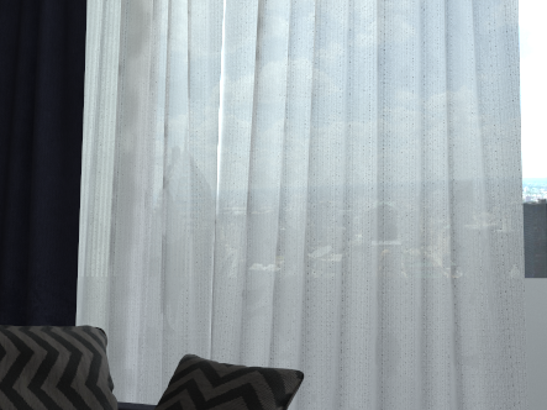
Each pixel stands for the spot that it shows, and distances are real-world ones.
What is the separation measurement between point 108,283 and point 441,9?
1625 millimetres

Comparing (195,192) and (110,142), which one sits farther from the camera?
(110,142)

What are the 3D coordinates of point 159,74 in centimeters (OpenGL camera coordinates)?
(-43, 50, -413)

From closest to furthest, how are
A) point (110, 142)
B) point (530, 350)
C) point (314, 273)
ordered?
point (530, 350), point (314, 273), point (110, 142)

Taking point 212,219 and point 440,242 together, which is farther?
point 212,219

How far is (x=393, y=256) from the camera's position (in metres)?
3.52

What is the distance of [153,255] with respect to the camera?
404 centimetres

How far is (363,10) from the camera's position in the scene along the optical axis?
3724 millimetres

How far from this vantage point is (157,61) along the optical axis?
4.13m

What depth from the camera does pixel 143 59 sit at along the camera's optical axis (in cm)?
421

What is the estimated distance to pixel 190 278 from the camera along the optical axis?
396cm

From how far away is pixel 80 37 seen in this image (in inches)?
168

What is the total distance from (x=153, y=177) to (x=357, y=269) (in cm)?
91

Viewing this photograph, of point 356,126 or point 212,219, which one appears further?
point 212,219

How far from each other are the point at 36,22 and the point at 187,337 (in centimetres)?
150

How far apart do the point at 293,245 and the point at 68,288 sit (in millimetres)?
958

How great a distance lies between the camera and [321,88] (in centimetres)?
371

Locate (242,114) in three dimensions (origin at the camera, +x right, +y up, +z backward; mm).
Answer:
(-112, 327, -3921)

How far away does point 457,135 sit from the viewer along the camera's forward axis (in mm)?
3438

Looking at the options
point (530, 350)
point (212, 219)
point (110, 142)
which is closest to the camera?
point (530, 350)

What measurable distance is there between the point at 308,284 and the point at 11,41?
1.74 metres

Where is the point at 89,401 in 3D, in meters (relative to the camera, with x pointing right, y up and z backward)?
(-0.52, -0.55, -3.06)

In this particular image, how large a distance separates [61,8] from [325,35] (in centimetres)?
125
